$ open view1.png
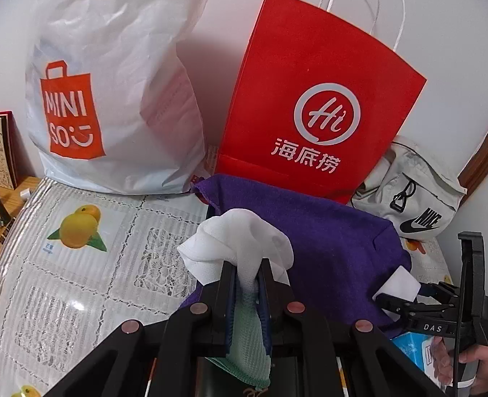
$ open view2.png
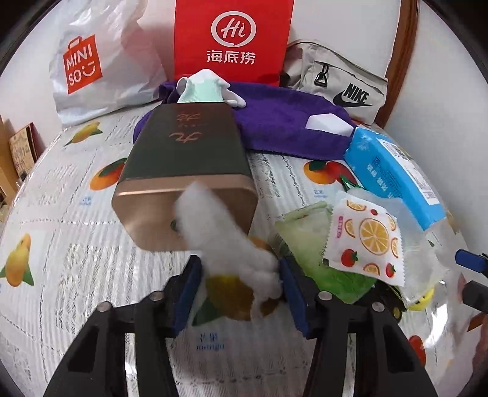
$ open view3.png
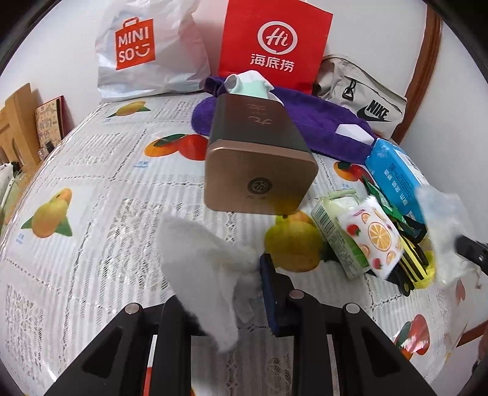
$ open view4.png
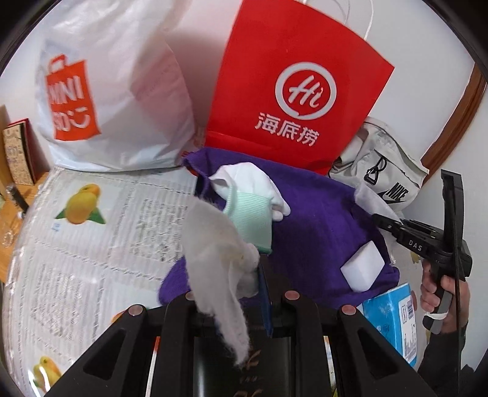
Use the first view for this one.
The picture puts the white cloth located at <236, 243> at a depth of 11 cm.
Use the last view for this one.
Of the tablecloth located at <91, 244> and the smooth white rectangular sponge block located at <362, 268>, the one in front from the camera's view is the tablecloth.
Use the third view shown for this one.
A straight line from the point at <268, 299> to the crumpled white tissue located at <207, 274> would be 3 cm long.
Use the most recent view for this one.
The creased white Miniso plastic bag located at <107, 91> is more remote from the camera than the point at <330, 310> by 4 cm.
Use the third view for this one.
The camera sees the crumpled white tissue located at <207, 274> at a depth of 8 cm.
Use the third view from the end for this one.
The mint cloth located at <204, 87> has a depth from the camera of 23 cm.
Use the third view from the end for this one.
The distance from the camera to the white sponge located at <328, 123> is 23 cm.
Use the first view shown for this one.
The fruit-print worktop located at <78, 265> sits 18 cm from the camera.
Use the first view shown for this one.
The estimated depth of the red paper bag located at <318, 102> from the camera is 23 cm.
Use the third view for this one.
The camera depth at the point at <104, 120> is 23 cm.
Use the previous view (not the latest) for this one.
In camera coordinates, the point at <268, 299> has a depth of 8 cm.
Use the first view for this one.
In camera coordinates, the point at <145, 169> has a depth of 23 cm.
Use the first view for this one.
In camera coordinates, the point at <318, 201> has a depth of 32 cm.
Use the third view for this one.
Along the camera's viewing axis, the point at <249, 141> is 12 cm out.
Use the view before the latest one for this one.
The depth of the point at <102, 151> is 18 cm.
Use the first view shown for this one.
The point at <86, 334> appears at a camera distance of 14 cm.
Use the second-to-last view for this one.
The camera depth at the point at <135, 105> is 27 cm.
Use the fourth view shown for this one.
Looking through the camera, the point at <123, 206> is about 20 cm away.
